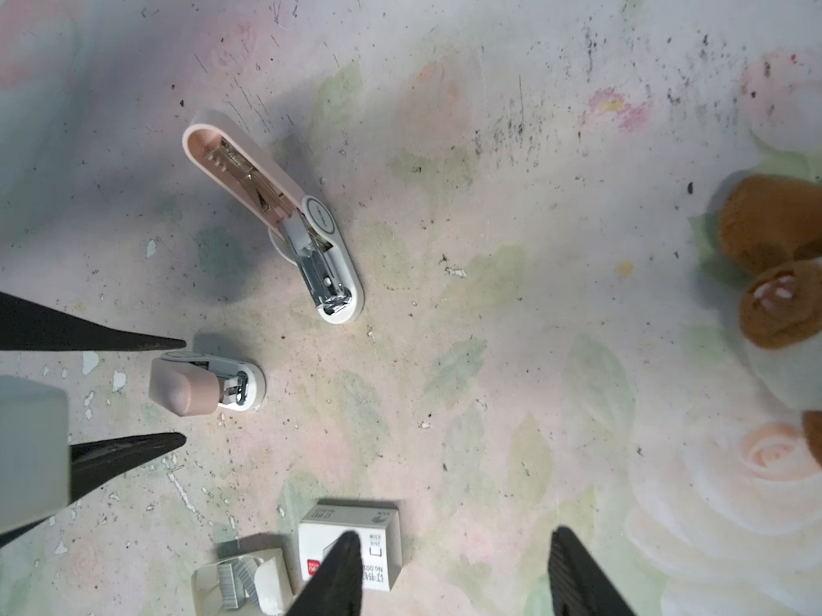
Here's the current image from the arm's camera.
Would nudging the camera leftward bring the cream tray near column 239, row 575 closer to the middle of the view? yes
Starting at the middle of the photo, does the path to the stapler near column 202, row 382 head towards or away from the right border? away from
